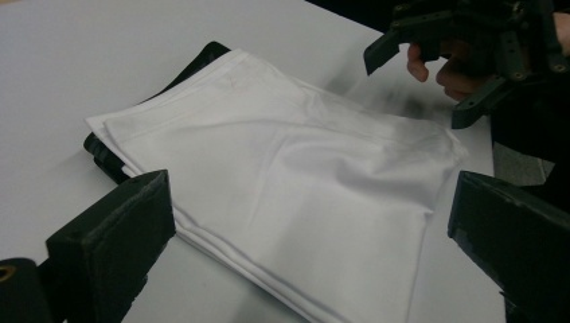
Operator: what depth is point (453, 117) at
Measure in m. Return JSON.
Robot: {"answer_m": 0.21}
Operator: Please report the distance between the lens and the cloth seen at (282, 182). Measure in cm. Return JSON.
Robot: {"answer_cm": 21}
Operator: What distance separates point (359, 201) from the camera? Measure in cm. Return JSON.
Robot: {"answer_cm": 22}
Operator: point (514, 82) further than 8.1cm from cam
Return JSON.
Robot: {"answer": true}
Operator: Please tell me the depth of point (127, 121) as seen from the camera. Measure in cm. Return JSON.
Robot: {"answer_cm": 20}
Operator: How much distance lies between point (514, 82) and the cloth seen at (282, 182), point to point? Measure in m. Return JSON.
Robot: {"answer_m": 0.17}
